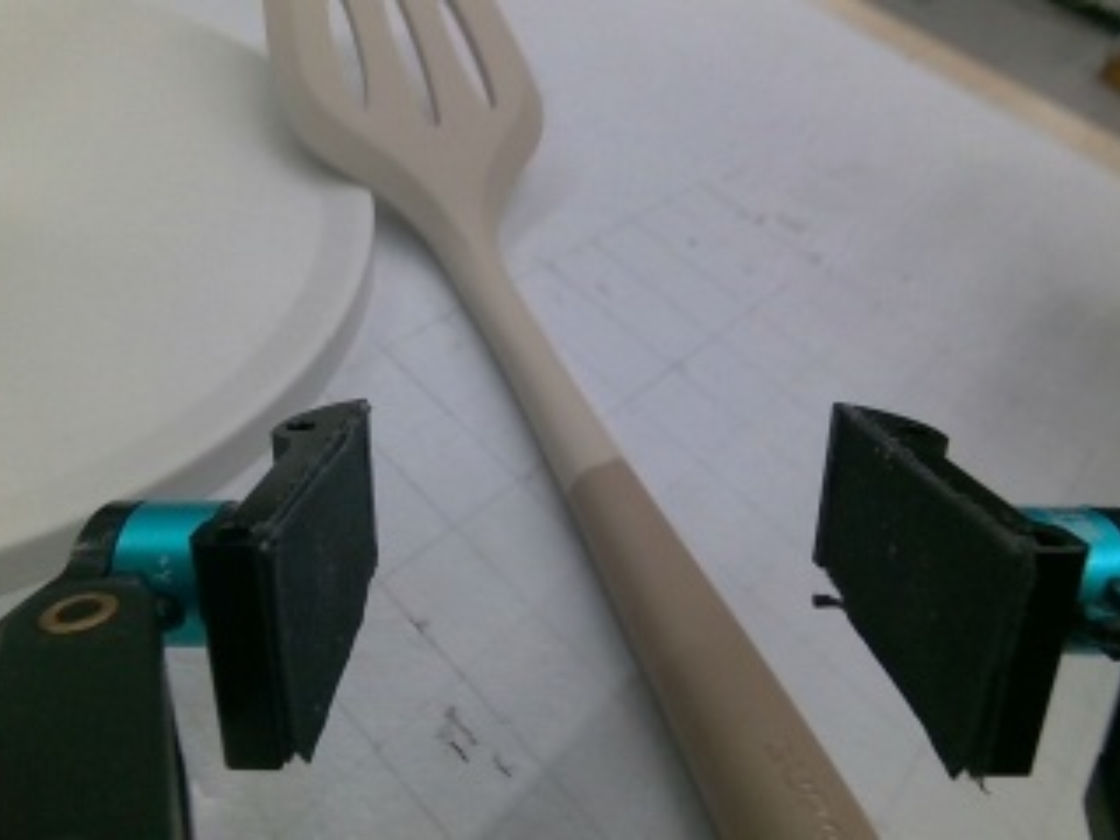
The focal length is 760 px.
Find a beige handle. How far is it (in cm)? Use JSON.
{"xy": [775, 792], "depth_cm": 12.2}
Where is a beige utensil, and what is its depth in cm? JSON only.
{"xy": [439, 155], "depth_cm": 20.7}
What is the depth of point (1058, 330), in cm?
24.8
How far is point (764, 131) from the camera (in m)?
0.29
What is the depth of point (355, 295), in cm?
18.1
